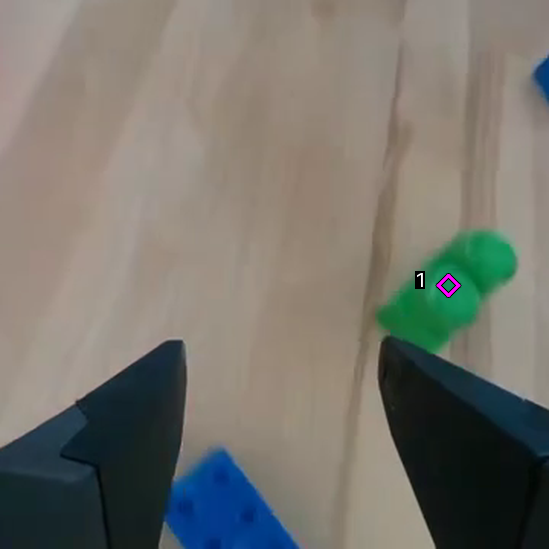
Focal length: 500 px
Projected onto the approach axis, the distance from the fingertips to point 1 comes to 10.5 centimeters.
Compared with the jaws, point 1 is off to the right.
